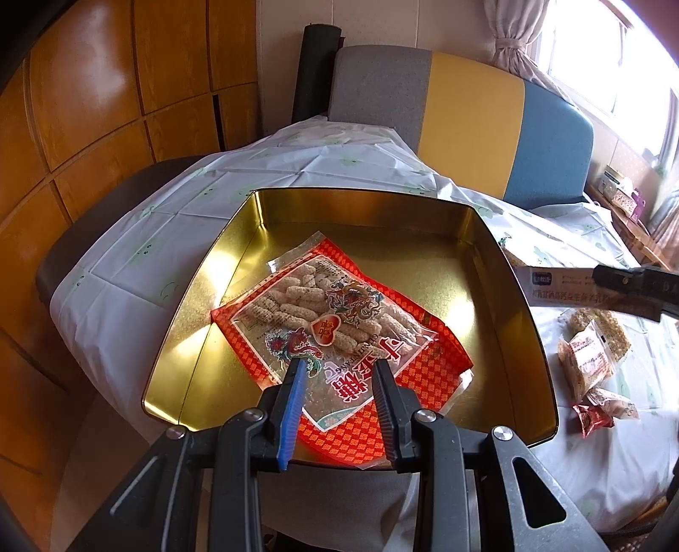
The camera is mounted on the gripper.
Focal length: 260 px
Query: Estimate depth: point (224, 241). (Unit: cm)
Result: 23.7 centimetres.
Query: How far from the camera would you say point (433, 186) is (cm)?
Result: 40.9 centimetres.
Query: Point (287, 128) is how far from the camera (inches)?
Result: 27.9 inches.
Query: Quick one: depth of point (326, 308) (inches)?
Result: 8.7 inches.
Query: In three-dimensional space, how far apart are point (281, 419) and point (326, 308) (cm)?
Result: 14.7 centimetres.
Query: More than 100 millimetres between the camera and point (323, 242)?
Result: Yes.
